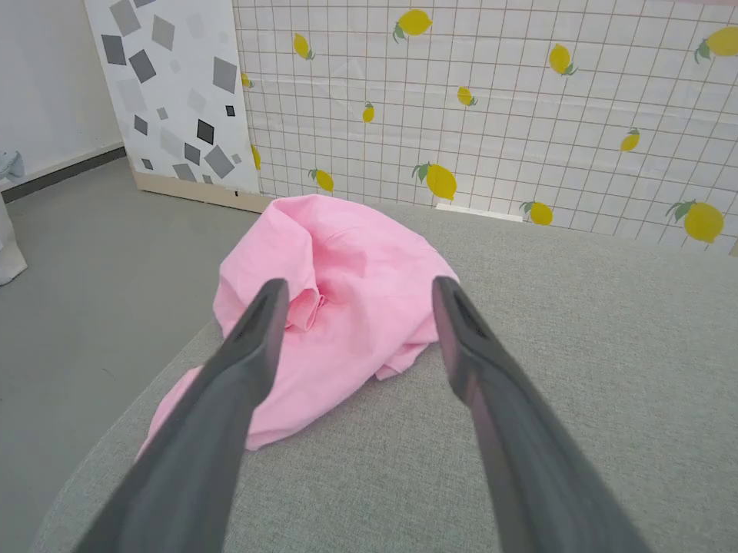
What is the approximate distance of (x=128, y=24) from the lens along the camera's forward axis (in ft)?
3.263

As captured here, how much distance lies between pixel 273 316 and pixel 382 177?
986 mm

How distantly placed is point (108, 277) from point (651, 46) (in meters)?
1.372

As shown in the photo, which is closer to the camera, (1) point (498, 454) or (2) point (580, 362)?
(1) point (498, 454)

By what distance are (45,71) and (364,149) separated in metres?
1.327

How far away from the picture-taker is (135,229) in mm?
1209

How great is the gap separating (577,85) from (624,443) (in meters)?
0.790

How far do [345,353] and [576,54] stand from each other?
83.2cm

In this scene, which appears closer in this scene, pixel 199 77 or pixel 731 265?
pixel 731 265

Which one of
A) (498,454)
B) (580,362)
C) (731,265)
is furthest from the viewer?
(731,265)

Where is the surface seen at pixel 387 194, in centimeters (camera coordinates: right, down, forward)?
(4.9, -23.5, 106.2)

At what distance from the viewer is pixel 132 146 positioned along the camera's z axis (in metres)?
1.255

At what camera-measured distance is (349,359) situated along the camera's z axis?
244mm

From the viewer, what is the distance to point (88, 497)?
0.722 feet

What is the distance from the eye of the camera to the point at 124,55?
3.465ft

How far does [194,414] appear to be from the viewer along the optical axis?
0.065 metres

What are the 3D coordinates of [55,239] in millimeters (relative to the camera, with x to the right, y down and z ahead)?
(-1042, -124, 1160)

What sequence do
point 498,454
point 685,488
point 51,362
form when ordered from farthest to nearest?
1. point 51,362
2. point 685,488
3. point 498,454

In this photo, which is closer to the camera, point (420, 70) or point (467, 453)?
point (467, 453)

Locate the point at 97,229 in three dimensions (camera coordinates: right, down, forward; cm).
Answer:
(-93.0, -16.2, 120.9)

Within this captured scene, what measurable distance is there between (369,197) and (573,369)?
0.862m

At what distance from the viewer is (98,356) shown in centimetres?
77.5

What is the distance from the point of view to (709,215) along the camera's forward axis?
0.840 metres
